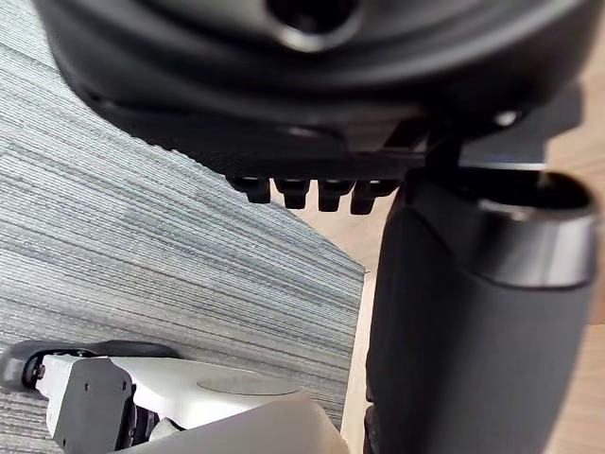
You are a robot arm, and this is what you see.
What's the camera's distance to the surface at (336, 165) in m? I'd estimate 0.064m.
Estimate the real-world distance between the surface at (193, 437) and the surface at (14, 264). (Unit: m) 0.422m
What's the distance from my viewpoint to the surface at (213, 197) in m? I'd estimate 0.468m.
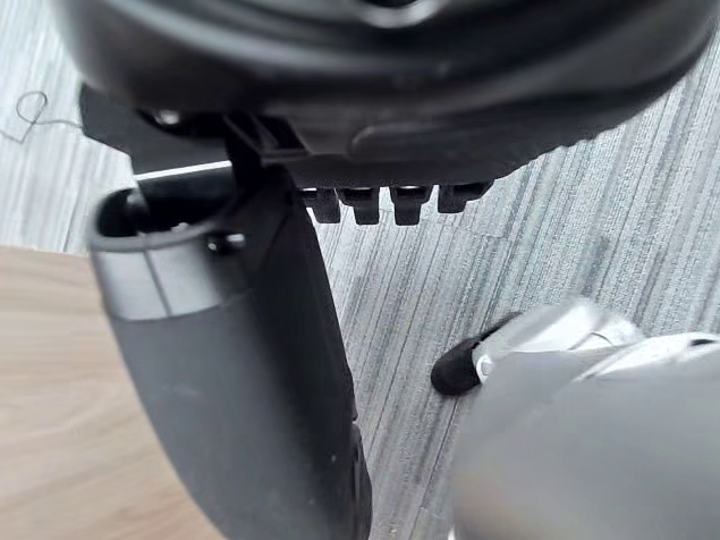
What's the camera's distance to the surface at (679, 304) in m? I'd estimate 0.450m.
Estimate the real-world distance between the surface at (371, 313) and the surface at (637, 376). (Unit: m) 0.511m
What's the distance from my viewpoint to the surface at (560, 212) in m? I'd estimate 0.518m.
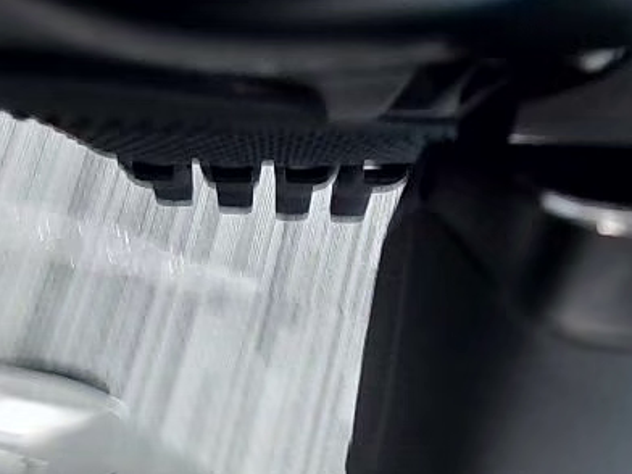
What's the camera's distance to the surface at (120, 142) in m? I'd estimate 0.067m.
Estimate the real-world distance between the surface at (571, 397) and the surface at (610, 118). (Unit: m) 0.026m
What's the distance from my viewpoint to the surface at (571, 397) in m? I'd estimate 0.043m.
